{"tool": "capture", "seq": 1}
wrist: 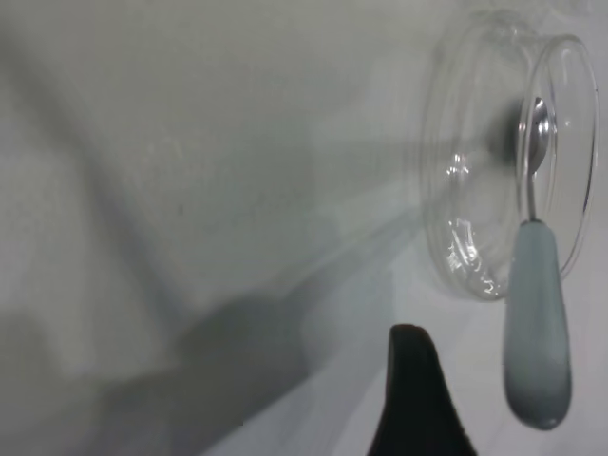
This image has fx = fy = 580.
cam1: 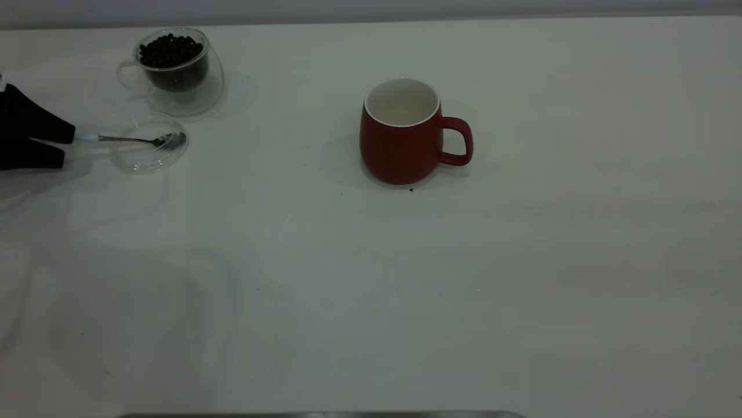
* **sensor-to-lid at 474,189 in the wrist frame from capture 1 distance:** 19.1 cm
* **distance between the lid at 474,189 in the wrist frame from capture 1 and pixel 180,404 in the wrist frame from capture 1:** 12.5 cm
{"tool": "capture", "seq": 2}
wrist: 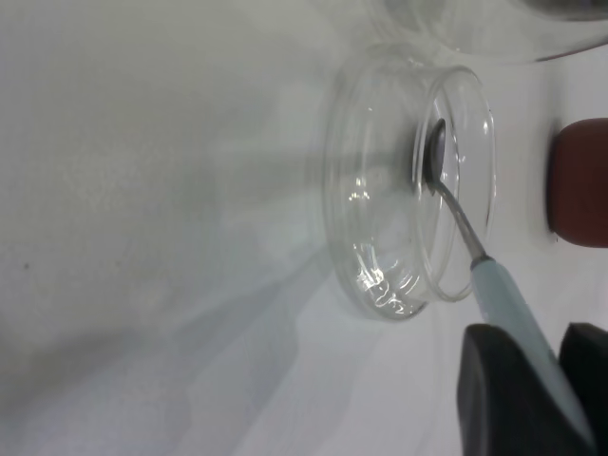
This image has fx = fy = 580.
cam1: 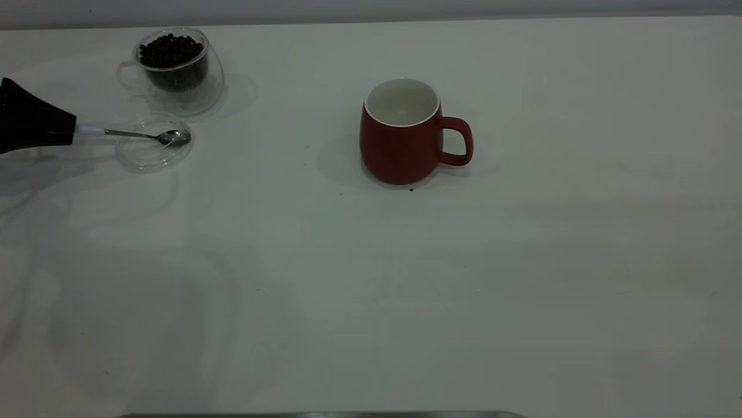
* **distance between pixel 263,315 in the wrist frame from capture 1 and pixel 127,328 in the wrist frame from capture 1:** 3.2 cm
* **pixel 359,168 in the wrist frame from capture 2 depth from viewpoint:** 18.1 cm
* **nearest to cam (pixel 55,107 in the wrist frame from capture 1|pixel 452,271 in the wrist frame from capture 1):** Pixel 55,107 in the wrist frame from capture 1
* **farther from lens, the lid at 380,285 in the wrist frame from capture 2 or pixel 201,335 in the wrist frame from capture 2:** The lid at 380,285 in the wrist frame from capture 2
